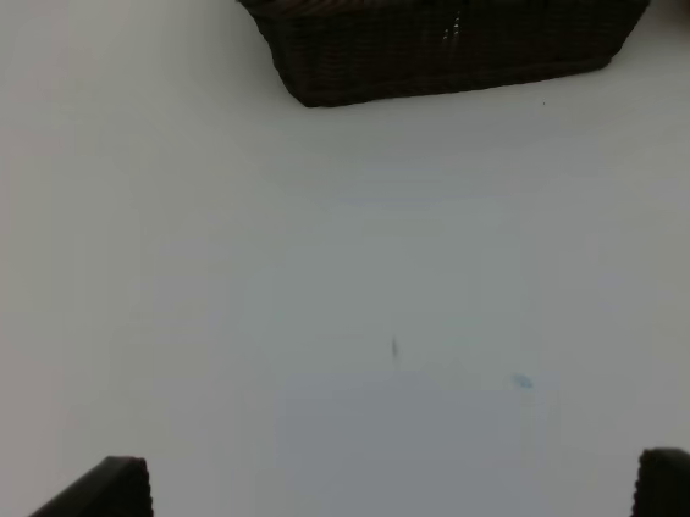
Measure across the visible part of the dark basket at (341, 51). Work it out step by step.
Physical size ≈ 24.6 cm
Edge pixels: (272, 53), (616, 53)
Size in pixels = 616 − 272 = 344 px
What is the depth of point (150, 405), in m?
0.393
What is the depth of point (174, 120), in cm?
52.4
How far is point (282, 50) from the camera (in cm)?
47.5
